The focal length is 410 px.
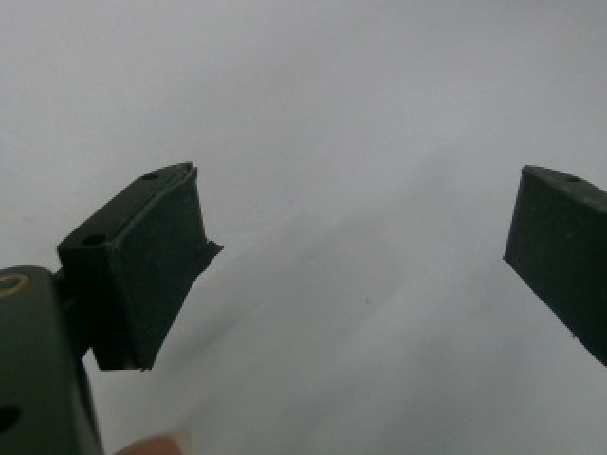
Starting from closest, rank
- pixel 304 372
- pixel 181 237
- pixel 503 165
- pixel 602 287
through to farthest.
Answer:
pixel 602 287, pixel 181 237, pixel 304 372, pixel 503 165

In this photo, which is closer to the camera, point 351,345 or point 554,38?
point 351,345

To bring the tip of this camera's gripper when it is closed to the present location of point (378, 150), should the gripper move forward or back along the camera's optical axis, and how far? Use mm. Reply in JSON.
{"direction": "forward", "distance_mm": 36}

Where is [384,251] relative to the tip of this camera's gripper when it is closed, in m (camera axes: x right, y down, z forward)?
(0.013, 0.012, 0.025)

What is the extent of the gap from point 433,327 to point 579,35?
13.9 cm

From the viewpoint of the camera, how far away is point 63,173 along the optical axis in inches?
5.48

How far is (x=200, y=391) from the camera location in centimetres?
11.8

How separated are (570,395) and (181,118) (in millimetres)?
154

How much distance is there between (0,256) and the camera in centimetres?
13.0

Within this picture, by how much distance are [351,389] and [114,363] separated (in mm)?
67

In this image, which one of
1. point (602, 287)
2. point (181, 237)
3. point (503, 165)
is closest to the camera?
point (602, 287)

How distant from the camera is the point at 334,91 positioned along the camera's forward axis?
151 mm

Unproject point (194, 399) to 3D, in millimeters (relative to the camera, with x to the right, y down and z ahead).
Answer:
(-30, 48, 118)

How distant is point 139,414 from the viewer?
0.12m

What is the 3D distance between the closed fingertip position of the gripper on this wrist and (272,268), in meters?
0.04

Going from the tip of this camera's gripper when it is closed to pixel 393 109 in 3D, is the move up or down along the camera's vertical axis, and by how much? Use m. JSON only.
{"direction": "up", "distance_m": 0.039}

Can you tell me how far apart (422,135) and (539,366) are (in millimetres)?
85

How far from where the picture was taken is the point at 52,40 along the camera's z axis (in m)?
0.15

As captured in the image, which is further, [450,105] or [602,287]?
[450,105]

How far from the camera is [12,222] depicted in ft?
0.44

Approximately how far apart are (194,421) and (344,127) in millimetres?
104

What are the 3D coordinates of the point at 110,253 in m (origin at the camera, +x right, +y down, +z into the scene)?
(-0.031, 0.004, 0.070)

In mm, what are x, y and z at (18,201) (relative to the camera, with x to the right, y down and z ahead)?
(-90, -8, 136)

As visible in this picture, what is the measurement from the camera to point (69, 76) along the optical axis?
0.495 feet

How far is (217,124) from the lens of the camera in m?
0.15

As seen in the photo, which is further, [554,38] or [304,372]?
[554,38]

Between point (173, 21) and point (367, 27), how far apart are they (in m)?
0.07
